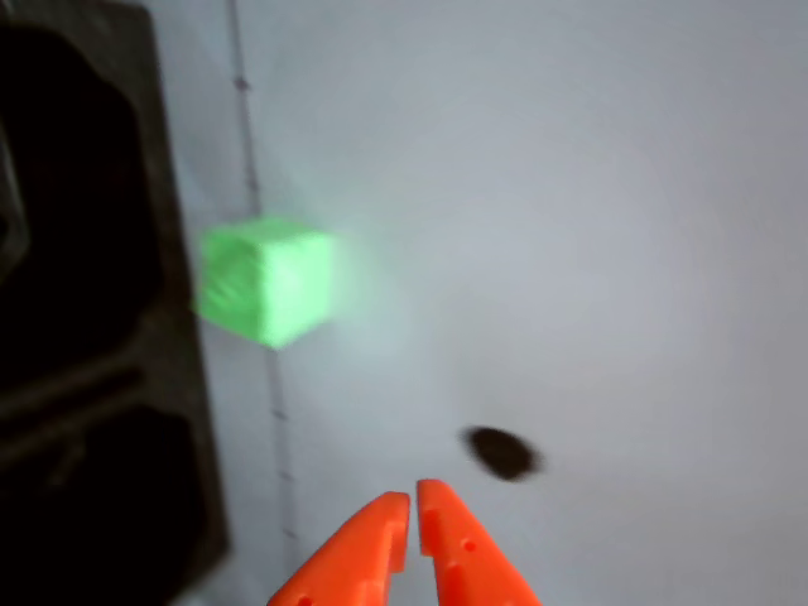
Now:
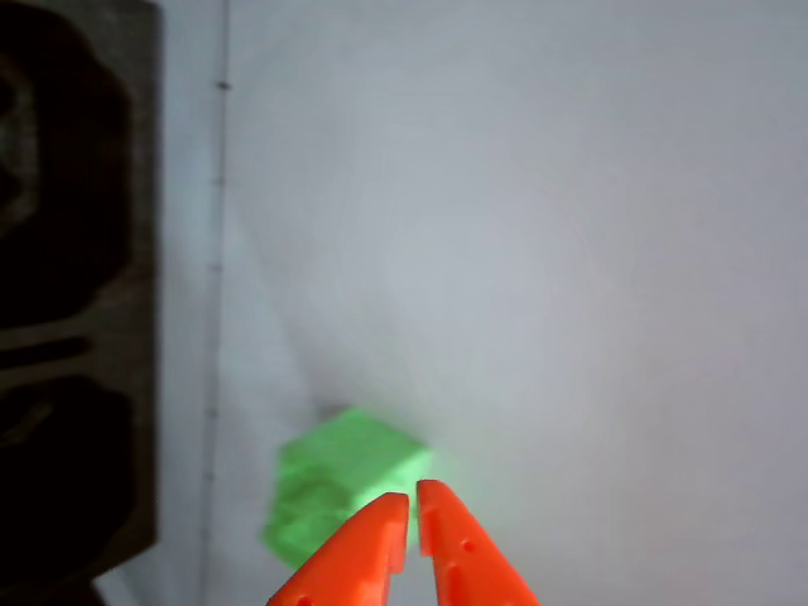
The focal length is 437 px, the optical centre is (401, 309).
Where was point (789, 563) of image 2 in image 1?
out of view
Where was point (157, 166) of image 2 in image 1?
[174, 179]
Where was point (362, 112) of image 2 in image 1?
[414, 88]
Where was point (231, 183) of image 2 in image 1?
[266, 183]
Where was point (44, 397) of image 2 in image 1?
[108, 435]
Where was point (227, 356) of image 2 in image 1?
[288, 356]
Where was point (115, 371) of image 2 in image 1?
[170, 395]
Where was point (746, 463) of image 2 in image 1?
out of view
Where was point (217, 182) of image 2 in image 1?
[249, 184]
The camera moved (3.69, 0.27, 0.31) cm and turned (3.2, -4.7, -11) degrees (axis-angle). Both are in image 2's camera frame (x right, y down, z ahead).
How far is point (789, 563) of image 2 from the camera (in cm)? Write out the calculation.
Same point in image 1: out of view, so can't triangulate
Depth by eye ≈ 8.3 cm
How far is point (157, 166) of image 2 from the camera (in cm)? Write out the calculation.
Same point in image 1: (174, 179)
Lens distortion: small
Corrected for the turn = (174, 179) rotated by (-3.2, 4.7, 11) degrees = (246, 174)
Disparity in x = 246 - 157 = 89 px
Pixels from centre = 246 - 401 = -155 px
Depth = (focal length · move right - pixels from centre · move ahead) / disparity = (437 · 3.69 - (-155) · 0.31) / 89 = (1612.53 - (-48.05)) / 89 = 1660.58 / 89 = 18.7 cm
